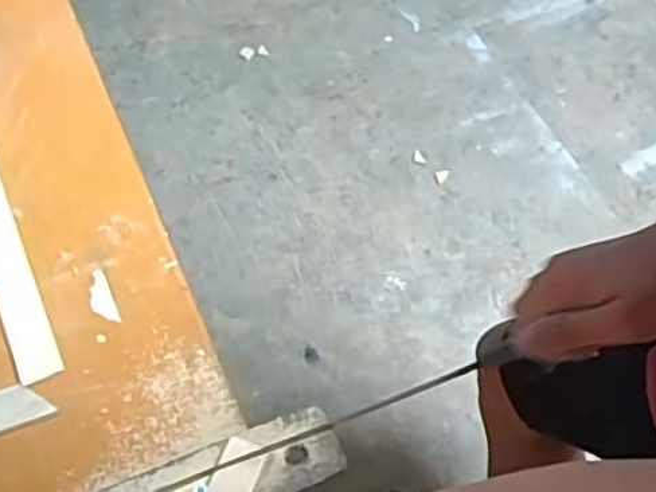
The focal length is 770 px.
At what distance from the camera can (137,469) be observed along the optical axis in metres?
0.485

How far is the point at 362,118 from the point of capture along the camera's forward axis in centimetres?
161.4

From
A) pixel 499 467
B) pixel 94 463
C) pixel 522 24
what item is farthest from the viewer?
pixel 522 24

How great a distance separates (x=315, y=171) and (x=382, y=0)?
472mm

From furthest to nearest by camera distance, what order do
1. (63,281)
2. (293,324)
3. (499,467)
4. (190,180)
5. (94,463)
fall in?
1. (190,180)
2. (293,324)
3. (499,467)
4. (63,281)
5. (94,463)

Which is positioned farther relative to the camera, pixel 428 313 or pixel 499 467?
pixel 428 313

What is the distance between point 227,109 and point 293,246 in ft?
1.119

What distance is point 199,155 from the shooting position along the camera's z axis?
5.030 ft

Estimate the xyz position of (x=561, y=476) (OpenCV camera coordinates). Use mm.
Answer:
(98, 97, 327)

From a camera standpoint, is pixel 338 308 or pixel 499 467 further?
pixel 338 308

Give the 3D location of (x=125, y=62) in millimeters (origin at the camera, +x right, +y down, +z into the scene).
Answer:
(-422, -383, 1608)

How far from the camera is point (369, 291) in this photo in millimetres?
1417

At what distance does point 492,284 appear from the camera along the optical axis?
56.42 inches

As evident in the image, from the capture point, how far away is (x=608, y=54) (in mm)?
1702

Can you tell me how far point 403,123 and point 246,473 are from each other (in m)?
1.226

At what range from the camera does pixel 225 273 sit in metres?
1.410

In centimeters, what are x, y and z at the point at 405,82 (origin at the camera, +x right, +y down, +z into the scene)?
(16.5, -35.0, 165.5)

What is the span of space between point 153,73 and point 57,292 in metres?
1.149

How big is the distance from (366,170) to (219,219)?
1.030 ft

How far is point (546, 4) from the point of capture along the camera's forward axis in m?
1.756

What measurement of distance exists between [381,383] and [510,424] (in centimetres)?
52.8

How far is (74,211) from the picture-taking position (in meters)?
0.567

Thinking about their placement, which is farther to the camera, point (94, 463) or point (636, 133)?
point (636, 133)
